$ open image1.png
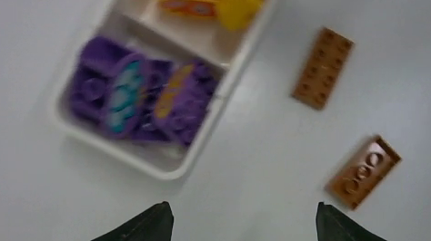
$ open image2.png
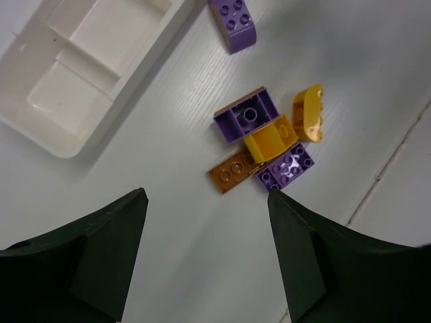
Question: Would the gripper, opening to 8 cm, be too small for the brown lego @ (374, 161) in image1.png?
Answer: No.

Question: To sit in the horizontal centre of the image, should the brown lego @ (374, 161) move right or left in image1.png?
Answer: Left.

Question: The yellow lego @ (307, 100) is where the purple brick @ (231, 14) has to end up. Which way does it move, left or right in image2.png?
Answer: Right.

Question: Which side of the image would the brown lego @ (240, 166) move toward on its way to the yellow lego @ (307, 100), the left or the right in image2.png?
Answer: Right.

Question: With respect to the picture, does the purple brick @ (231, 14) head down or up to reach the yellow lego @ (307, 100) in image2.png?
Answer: Down.

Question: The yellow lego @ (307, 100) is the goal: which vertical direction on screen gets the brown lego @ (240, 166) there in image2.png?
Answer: Up.

